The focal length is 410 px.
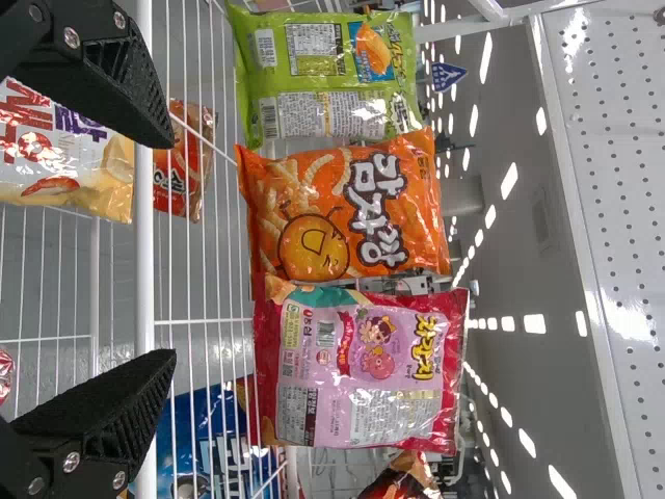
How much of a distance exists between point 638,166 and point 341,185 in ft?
1.067

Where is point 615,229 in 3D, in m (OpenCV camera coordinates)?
(0.300, -0.019, 0.437)

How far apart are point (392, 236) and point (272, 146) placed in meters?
0.171

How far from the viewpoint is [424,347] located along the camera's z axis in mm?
434

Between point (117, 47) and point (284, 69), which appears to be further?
point (284, 69)

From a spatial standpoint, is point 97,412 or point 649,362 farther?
point 649,362

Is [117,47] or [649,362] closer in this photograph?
[117,47]

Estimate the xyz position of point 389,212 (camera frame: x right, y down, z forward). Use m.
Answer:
(0.057, -0.038, 0.448)

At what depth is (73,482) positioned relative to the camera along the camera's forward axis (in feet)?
0.300

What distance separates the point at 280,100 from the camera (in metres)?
0.456

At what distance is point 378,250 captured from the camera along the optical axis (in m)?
0.454

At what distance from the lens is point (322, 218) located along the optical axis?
0.435 m

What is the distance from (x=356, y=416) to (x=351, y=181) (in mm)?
241

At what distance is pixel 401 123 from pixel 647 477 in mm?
457

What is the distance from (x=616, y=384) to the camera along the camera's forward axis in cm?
41.6

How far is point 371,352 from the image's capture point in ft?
1.364

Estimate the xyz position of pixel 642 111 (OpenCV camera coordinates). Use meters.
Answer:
(0.340, -0.151, 0.451)

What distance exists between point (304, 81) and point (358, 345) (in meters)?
0.295

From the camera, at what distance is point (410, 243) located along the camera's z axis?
0.459 meters

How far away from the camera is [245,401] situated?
0.448 metres

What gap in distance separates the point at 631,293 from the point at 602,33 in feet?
0.996
